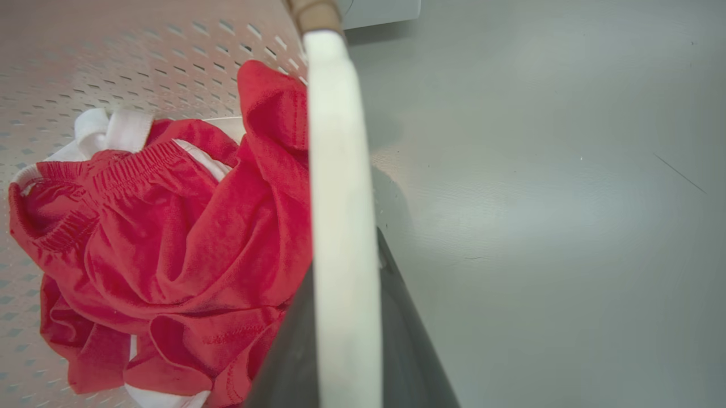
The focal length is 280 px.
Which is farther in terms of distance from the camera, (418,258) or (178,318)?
(418,258)

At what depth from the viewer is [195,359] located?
0.525ft

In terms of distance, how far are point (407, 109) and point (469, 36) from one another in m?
0.056

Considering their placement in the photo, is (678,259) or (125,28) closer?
(125,28)

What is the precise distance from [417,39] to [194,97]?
0.469 feet

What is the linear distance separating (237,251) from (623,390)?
0.247 metres

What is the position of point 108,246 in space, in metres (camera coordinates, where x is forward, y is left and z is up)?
(0.156, 0.146, -0.012)

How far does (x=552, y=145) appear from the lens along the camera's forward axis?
0.541 ft

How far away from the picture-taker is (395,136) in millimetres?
188

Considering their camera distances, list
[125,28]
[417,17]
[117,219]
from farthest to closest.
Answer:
[417,17] → [117,219] → [125,28]

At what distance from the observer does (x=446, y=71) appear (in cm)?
17.6

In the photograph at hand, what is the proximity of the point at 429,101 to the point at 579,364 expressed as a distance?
0.191 meters

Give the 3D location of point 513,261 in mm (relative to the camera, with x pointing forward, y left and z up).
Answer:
(175, -94, -22)

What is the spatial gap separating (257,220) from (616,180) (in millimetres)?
208

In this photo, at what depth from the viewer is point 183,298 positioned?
14.8 cm

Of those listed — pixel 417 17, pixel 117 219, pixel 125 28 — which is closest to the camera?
pixel 125 28

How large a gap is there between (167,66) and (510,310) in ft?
0.795

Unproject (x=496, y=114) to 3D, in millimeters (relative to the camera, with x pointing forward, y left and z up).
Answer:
(171, -81, 68)

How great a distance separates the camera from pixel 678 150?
15.1 centimetres

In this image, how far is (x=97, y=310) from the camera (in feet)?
0.627

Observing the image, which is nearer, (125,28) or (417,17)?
(125,28)

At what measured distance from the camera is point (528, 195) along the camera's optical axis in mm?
170

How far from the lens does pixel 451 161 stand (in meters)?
0.180
